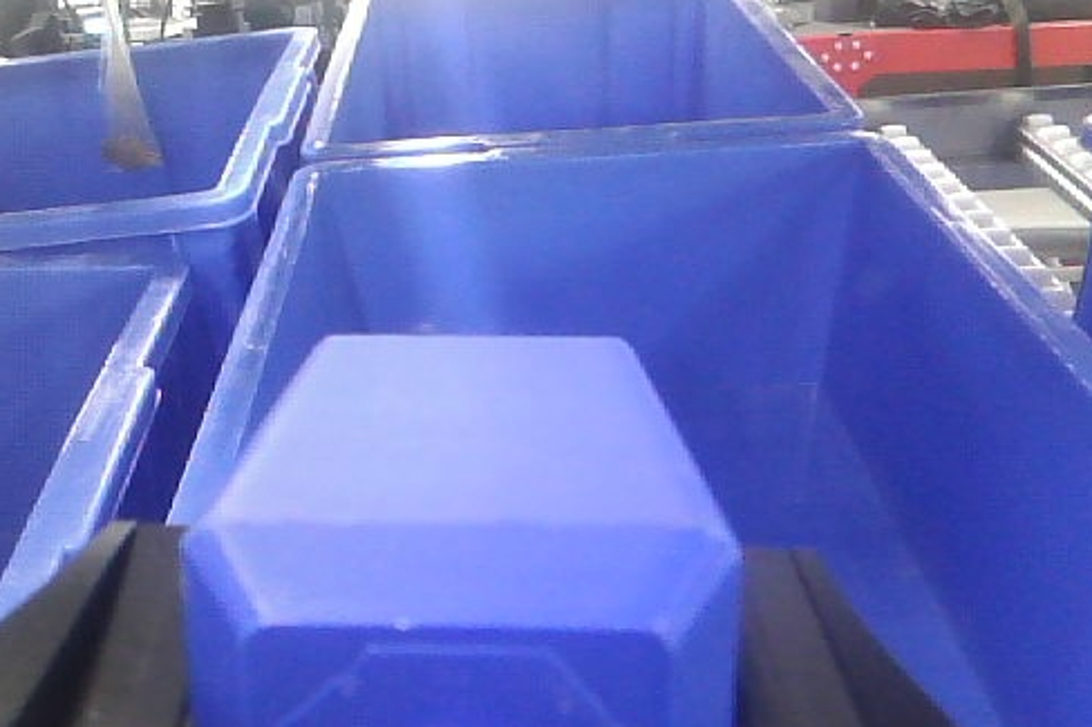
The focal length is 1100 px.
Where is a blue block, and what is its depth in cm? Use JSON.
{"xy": [459, 629], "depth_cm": 7.2}
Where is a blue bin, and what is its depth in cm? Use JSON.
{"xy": [907, 428], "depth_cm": 58.3}
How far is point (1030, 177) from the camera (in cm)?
109.7
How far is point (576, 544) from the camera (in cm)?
8.0
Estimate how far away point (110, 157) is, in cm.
86.5
